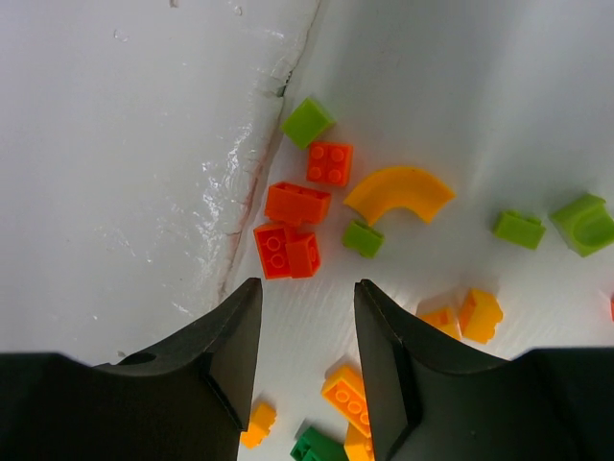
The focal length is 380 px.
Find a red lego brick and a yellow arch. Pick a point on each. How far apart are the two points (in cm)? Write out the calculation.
Red lego brick: pixel (329, 167), depth ~ 14.9 cm
Yellow arch: pixel (408, 187), depth ~ 15.0 cm
Gap in the image plane ~ 3.2 cm
Depth gap = 15.0 - 14.9 = 0.1 cm
Total distance = sqrt(gap in the image plane**2 + depth gap**2) = sqrt(3.2**2 + 0.1**2) = 3.2 cm
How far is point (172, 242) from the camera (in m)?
0.182
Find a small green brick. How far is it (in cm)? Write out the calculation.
Position in the image: (310, 119)
Edge pixels: (292, 139), (323, 108)
Size in the image = sqrt((323 - 292)**2 + (139 - 108)**2) = 44 px
Actual size ~ 1.7 cm
Distance from the camera = focal length * actual size / size in the image = 380 * 1.7 / 44 = 14.7 cm
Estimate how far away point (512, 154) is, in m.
0.142
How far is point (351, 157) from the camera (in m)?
0.155
